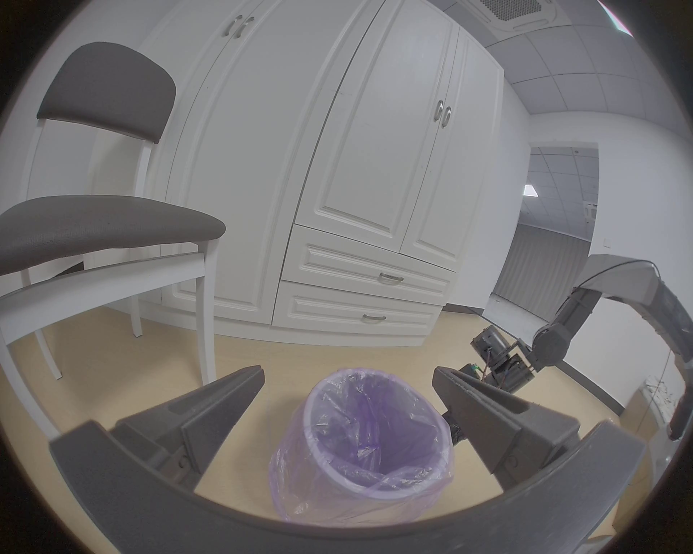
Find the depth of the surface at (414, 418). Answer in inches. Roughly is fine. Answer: Roughly 11 inches.
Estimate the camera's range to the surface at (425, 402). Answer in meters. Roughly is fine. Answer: Around 0.29 meters.
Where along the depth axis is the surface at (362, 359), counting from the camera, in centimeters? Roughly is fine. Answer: Depth: 74 centimeters.
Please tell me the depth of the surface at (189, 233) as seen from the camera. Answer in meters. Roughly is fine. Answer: Close to 0.20 meters.
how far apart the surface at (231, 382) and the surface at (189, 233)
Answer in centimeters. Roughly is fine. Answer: They're about 22 centimeters apart.
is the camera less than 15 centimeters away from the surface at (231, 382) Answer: Yes.
